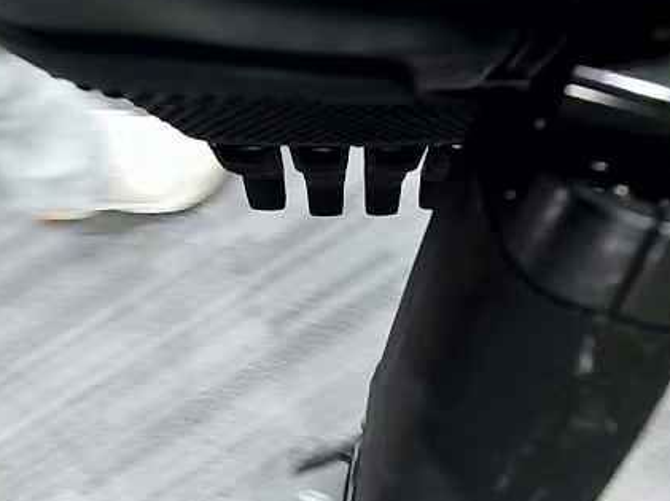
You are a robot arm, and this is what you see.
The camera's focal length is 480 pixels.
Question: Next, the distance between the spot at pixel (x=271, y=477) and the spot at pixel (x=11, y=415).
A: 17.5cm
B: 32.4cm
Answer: B: 32.4cm

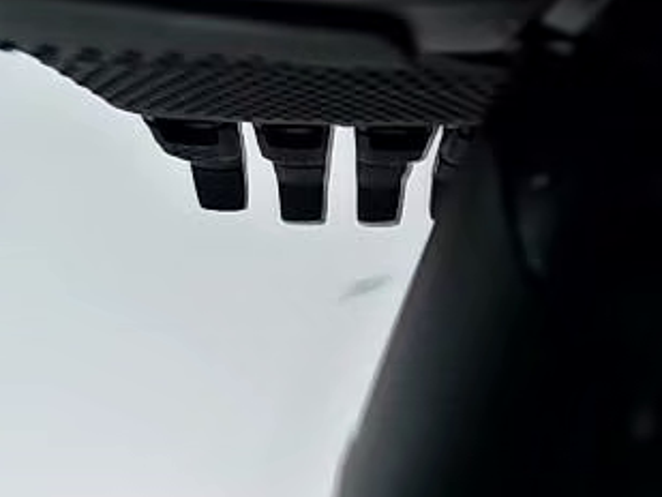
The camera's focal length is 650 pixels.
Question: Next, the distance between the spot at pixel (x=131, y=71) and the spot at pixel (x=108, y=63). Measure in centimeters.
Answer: 0.3cm

